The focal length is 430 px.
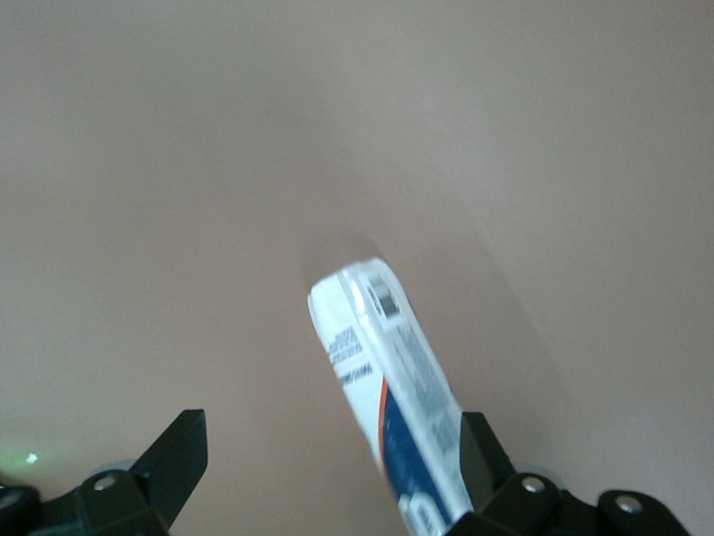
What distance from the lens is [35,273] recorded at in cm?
47.8

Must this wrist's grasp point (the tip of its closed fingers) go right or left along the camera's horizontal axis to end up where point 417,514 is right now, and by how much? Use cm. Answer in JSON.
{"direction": "right", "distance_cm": 4.9}

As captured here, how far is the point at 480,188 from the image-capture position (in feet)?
1.173

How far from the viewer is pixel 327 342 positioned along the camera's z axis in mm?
312

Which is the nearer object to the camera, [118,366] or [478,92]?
[478,92]

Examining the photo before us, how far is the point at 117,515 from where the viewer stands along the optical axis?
89mm

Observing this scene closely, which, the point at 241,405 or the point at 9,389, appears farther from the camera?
the point at 9,389

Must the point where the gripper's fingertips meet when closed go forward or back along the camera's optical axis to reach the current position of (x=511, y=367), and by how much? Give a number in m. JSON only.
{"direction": "forward", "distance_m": 0.181}

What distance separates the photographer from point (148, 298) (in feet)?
1.433

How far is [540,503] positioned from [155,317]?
417mm

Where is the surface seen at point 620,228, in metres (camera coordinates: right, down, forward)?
(0.200, -0.034, 0.329)

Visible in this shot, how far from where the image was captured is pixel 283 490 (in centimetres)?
39.1

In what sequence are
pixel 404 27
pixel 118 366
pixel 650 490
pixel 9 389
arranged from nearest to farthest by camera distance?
1. pixel 650 490
2. pixel 404 27
3. pixel 118 366
4. pixel 9 389

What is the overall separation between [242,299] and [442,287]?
18.6 cm

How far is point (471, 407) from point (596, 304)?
127mm

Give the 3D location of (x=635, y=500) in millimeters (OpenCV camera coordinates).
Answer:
(61, 51, 95)

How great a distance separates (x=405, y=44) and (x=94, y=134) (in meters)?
0.343

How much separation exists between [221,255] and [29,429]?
0.987ft

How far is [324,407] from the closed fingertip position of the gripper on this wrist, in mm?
229

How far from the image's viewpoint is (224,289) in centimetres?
41.5

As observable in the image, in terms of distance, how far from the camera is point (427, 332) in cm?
36.4

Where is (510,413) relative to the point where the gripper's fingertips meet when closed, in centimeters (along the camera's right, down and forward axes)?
(13.0, 5.0, 18.0)

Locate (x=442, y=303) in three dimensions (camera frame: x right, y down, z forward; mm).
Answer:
(68, 25, 362)

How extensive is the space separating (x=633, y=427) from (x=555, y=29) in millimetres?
317

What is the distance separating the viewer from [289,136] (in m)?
0.404

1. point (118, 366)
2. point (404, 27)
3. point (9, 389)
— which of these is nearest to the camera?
point (404, 27)

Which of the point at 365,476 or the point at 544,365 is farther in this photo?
the point at 365,476
